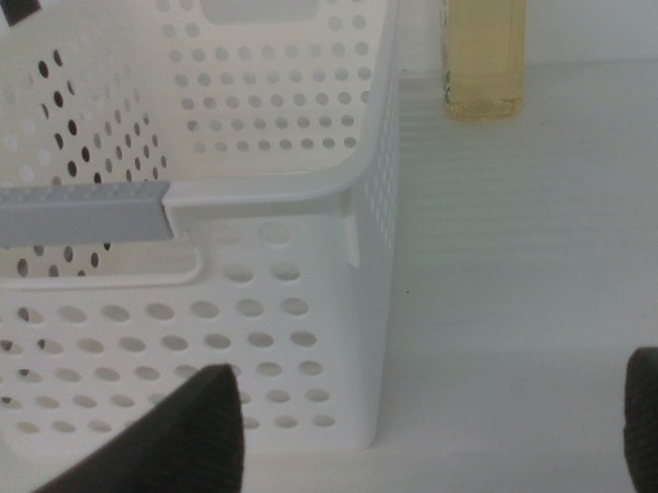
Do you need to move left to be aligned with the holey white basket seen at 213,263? yep
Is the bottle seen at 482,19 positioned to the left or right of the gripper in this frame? right
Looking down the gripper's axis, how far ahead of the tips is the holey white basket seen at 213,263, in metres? ~0.086 m
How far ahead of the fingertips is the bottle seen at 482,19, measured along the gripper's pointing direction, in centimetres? ~41.3 cm
